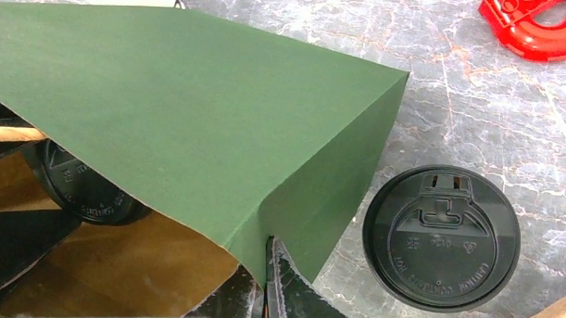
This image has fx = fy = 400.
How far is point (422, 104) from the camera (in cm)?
36.2
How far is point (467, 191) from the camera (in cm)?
22.9
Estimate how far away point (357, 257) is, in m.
0.357
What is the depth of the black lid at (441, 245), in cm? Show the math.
Actual span ~ 8.5 cm
Endpoints: (441, 165), (441, 311)
Span in the image = 311 - 165 = 146 px
Distance = focal length * actual span / span in the image = 400 * 8.5 / 146 = 23.3 cm
